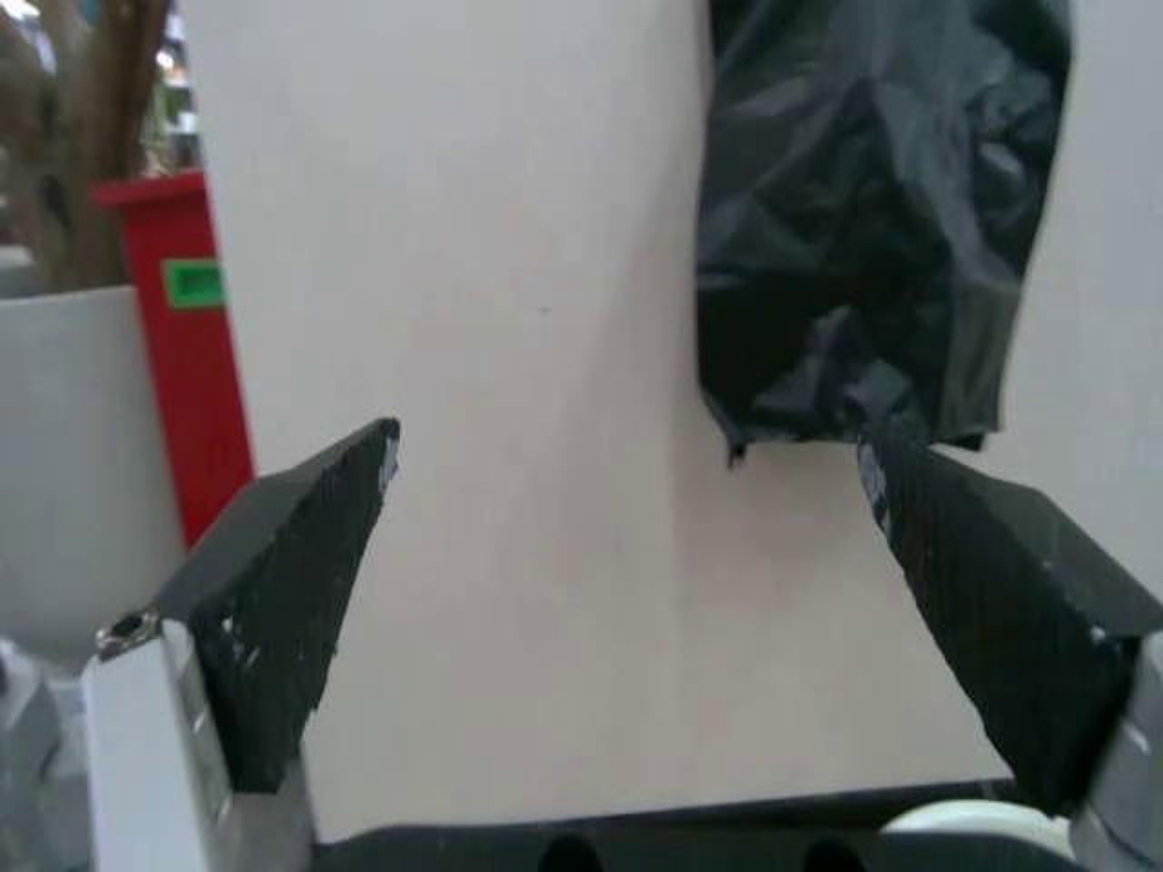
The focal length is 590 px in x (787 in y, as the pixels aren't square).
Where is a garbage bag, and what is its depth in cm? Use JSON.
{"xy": [882, 131], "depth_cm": 37.3}
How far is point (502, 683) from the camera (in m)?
0.620
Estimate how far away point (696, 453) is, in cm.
56.9
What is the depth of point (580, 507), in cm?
57.6
